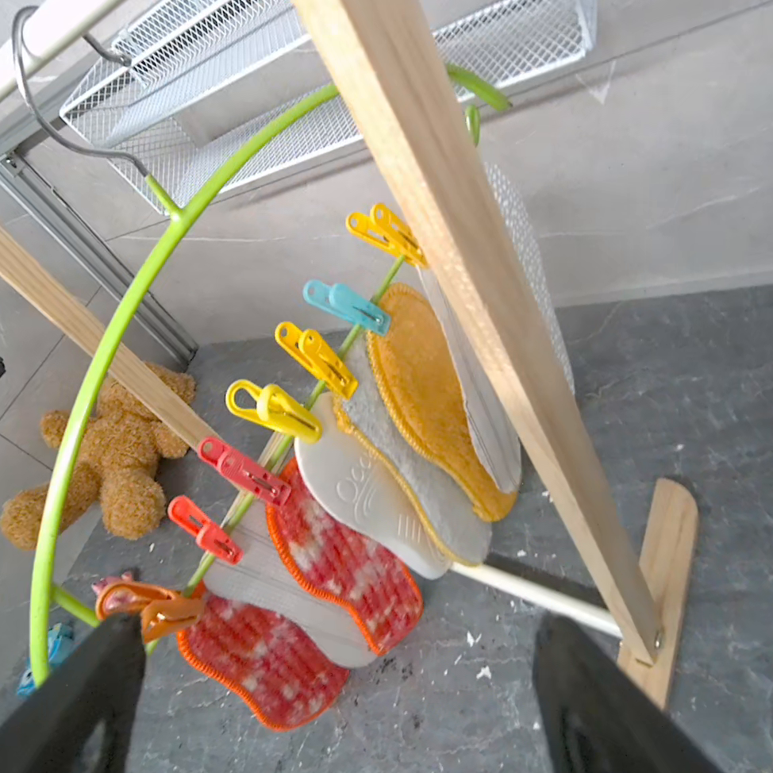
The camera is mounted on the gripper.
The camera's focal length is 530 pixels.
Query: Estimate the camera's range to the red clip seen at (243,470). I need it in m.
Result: 0.269 m.
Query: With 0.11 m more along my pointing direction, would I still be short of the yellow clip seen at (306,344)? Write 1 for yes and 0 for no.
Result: 1
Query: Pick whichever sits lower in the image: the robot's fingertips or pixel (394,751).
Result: Pixel (394,751).
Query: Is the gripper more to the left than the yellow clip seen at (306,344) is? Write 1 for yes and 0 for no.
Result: 0
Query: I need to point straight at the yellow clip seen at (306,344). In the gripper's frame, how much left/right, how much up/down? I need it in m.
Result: Left 0.023 m and down 0.043 m.
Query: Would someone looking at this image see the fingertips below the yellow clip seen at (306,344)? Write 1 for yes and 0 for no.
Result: 1.
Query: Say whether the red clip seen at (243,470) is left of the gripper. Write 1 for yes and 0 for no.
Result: 1
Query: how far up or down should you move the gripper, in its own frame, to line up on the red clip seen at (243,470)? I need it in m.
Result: Down 0.090 m.
